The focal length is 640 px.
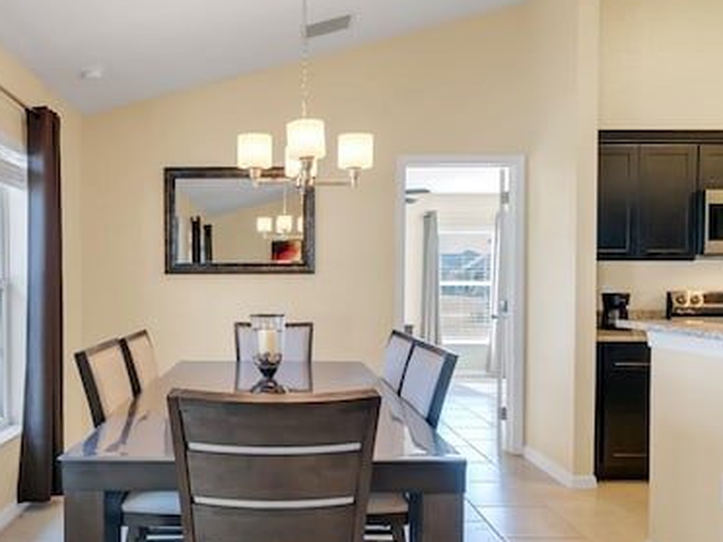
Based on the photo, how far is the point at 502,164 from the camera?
5032mm

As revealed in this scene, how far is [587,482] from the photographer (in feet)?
13.8

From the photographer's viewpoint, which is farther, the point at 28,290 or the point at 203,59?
the point at 203,59

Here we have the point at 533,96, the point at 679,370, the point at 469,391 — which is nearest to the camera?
the point at 679,370

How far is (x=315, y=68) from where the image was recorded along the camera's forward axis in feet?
16.0

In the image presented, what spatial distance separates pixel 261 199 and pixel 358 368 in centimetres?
181

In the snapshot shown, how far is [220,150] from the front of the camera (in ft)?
15.6

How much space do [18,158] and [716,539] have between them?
381 centimetres

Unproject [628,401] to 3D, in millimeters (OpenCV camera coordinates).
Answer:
(1682, 843, 4388)

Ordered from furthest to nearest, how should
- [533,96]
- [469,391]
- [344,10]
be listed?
[469,391]
[533,96]
[344,10]

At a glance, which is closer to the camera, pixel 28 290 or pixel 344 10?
pixel 28 290

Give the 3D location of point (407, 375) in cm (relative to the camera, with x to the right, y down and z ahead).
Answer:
(18, 45, 278)

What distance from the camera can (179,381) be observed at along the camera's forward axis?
3003mm

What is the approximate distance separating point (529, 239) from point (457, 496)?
3396 millimetres

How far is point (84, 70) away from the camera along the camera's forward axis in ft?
12.2

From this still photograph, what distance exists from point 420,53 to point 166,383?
3.27 m

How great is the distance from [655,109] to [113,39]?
3.71 m

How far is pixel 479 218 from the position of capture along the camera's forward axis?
8875 mm

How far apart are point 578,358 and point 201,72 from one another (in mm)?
3135

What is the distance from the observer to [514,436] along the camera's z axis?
5032 mm

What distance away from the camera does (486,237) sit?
29.5 ft

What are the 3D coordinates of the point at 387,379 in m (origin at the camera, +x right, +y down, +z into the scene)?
(0.12, 0.53, 3.15)
